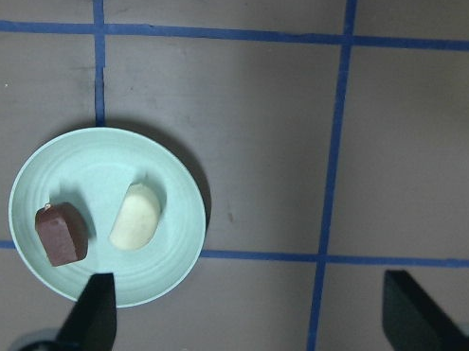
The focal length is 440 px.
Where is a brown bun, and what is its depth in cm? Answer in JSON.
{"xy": [60, 235], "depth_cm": 42.5}
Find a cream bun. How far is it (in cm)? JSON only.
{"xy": [135, 216], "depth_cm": 42.4}
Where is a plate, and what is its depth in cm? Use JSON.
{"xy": [96, 166], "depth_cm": 45.2}
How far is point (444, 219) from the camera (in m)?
0.47
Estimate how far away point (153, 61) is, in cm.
43.0
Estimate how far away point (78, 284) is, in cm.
46.9
